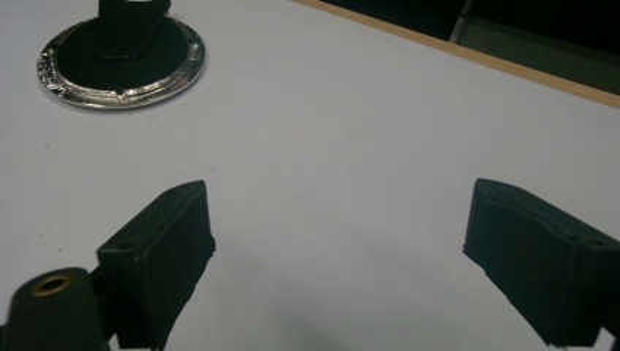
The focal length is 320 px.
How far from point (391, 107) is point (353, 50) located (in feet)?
0.350

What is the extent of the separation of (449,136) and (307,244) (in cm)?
15.2

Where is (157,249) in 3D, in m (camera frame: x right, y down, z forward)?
(-0.031, 0.015, 0.065)

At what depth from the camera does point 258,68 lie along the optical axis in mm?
285

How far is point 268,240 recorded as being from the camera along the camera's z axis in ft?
0.525

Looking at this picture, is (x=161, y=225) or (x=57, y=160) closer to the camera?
(x=161, y=225)

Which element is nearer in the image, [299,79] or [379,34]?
[299,79]

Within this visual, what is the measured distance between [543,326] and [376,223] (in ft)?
0.359

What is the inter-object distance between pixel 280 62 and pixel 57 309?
277 mm

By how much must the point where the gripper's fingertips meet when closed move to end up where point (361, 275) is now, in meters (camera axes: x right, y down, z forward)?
(0.016, 0.042, 0.040)

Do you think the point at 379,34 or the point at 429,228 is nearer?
the point at 429,228

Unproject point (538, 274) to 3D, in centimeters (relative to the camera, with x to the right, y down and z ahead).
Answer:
(5.1, 2.2, 7.0)

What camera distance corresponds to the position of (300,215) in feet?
0.569

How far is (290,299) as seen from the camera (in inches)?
5.52

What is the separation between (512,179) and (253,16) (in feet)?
1.046

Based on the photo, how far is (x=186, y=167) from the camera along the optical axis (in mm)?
189

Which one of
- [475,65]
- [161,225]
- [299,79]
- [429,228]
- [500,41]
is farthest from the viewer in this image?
[500,41]

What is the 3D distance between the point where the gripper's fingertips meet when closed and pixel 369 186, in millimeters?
88

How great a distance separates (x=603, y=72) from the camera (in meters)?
1.355

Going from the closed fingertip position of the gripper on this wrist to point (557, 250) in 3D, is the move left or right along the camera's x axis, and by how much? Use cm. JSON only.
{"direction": "right", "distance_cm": 4.3}

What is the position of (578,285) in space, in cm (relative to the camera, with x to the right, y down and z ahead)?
(5.3, 2.2, 6.2)

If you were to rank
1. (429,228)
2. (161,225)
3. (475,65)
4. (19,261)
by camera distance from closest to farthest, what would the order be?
(161,225), (19,261), (429,228), (475,65)

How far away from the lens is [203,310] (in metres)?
0.132

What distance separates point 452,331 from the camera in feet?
0.455

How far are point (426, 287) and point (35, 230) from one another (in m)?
0.187

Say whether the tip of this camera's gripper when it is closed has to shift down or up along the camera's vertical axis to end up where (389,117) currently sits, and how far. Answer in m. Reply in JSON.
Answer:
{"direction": "up", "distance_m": 0.052}

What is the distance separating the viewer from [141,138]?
0.203 m
